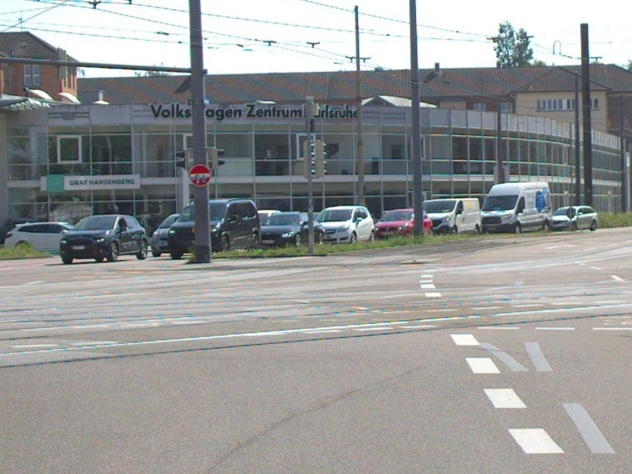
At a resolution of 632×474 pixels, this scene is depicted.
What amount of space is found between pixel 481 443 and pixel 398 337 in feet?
30.0

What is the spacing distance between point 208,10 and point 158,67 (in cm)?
210

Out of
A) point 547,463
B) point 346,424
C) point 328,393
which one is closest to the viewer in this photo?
point 547,463

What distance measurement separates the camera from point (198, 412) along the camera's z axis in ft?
51.0

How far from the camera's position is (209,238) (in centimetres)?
6254

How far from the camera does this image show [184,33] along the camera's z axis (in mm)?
51897

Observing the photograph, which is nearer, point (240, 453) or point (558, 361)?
point (240, 453)

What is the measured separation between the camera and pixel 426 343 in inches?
860

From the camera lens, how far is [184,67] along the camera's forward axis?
55965 mm

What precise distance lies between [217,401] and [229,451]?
3127mm

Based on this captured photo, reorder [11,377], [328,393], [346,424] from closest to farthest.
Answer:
1. [346,424]
2. [328,393]
3. [11,377]

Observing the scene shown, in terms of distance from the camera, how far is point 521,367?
19234 millimetres

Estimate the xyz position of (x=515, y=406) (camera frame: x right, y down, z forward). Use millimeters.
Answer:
(1590, 1341, 16036)

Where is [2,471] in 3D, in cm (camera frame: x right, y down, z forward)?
(-188, 140, 1208)

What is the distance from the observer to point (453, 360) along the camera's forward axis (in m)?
20.1

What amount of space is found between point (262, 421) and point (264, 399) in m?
1.50

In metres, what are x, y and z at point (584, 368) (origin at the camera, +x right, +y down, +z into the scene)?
(2.57, 1.25, 19.21)

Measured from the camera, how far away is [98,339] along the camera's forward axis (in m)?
23.4

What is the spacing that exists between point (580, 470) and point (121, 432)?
359 cm

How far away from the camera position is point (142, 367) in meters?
19.1

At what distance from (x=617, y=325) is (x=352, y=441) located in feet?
37.0

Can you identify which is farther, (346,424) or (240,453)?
(346,424)

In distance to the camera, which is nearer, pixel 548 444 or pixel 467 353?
pixel 548 444
